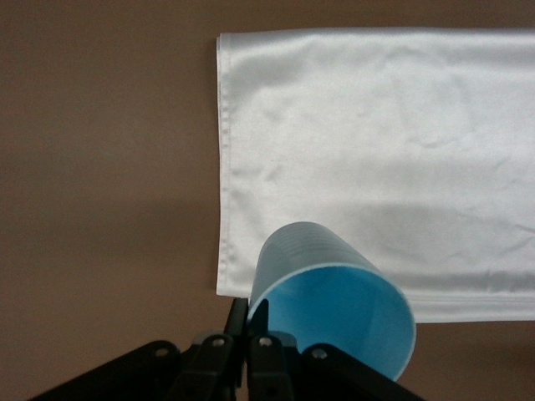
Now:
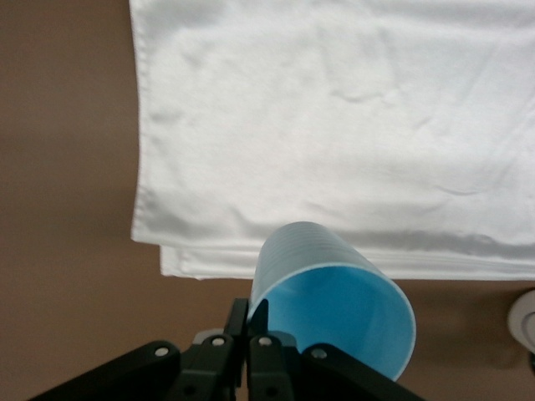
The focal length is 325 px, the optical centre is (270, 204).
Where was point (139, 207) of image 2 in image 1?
[222, 261]
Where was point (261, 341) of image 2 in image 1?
on the gripper
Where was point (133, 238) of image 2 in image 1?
[217, 292]
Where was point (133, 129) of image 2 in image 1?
[213, 184]
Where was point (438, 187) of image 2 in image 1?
[519, 226]
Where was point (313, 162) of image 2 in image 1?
[392, 208]
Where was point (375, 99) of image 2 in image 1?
[451, 144]
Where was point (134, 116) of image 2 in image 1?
[214, 172]
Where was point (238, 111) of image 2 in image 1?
[317, 162]
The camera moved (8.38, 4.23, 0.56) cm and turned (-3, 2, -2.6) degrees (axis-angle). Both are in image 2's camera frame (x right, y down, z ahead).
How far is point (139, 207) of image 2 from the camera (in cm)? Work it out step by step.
Match in image 1: (222, 261)
Lens distortion: small
Without the rotation = (222, 261) rotated by (3, -2, 2.6) degrees = (209, 241)
Shift in x = 209 - 139 = 70 px
Pixels from centre = 209 - 270 = -61 px
Depth = (focal length * move right - pixels from centre * move ahead) / shift = (325 * 8.38 - (-61) * 0.56) / 70 = (2723.5 - (-34.16)) / 70 = 2757.66 / 70 = 39.4 cm
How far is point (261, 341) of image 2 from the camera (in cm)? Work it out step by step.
Match in image 1: it moves with the camera, so can't triangulate
Depth by eye ≈ 11.8 cm
